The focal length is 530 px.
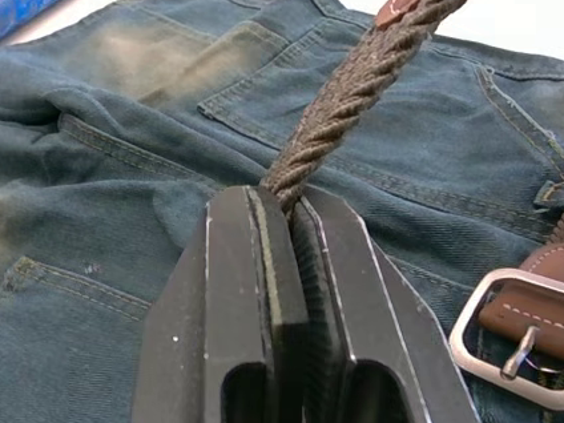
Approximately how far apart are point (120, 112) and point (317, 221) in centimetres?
25.7

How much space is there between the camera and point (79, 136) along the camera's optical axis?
29.9 cm

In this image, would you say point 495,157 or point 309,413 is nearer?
point 309,413

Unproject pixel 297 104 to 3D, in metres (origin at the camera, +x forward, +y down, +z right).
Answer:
(0.339, -0.069, 0.009)

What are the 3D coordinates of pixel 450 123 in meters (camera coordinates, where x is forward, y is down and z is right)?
(0.314, -0.052, 0.098)

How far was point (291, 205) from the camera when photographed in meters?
0.09

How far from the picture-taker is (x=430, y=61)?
0.36m

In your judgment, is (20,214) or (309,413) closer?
(309,413)

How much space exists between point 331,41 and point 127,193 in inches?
8.06

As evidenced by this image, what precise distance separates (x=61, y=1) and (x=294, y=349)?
53.8 cm

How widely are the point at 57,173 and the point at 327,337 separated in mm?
263

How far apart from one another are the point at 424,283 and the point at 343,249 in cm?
16.1

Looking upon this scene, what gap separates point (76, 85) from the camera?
33.0 centimetres

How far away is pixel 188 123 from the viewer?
31.8cm

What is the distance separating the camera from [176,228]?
0.25 metres

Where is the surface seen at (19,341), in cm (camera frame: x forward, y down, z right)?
(22.2, 5.7, -11.6)

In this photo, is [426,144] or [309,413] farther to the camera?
[426,144]

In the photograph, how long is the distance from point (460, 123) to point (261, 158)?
12.0cm

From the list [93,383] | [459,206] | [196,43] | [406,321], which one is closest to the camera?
[406,321]

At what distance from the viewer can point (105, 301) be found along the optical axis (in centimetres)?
23.5

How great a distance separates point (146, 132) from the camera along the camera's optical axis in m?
0.29

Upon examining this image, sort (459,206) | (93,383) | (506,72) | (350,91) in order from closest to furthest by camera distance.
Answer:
(350,91) < (93,383) < (459,206) < (506,72)

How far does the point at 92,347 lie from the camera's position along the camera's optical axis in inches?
8.65
